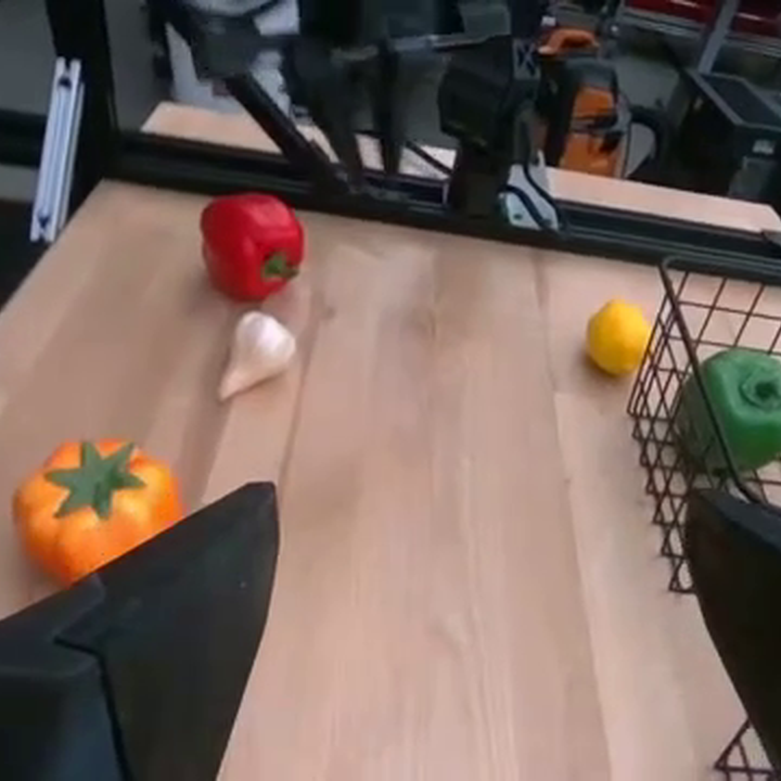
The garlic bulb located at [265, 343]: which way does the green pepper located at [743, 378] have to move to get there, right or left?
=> Left.
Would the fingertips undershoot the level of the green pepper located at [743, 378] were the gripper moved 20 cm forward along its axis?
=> Yes.
